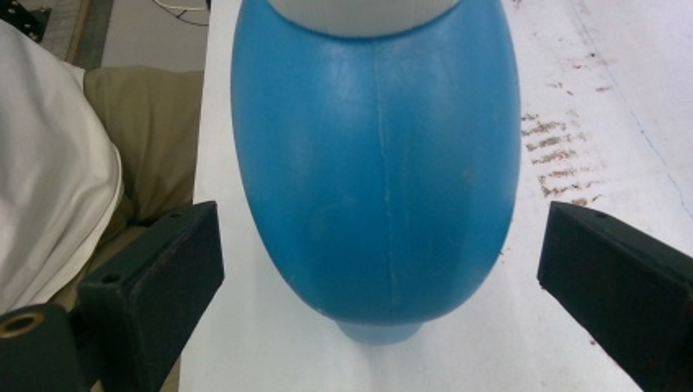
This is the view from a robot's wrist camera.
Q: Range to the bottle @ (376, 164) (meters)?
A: ~0.049 m.
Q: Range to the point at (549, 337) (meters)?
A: ~0.187 m.
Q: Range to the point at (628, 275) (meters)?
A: ~0.068 m.
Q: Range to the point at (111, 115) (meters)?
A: ~0.365 m.
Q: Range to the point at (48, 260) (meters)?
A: ~0.292 m.
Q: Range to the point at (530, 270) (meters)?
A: ~0.202 m.
